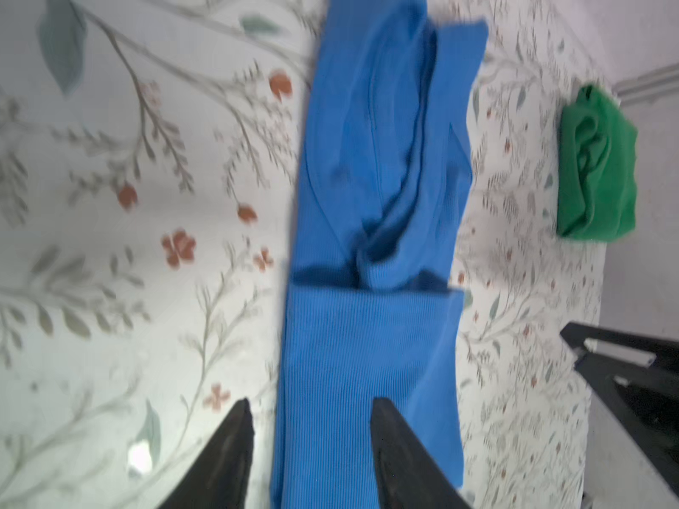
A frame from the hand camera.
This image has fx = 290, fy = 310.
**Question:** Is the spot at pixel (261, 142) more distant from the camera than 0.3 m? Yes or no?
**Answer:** no

